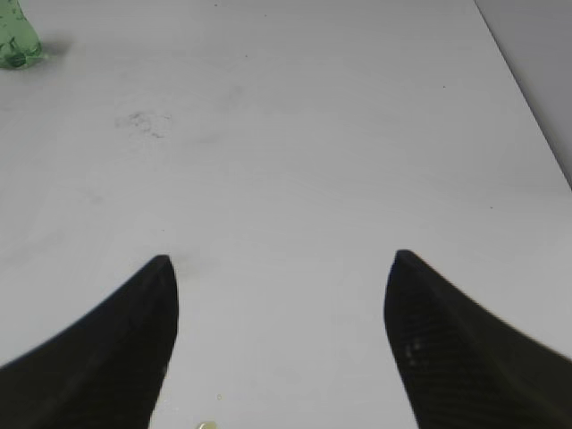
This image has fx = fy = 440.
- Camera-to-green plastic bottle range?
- 52.7 centimetres.
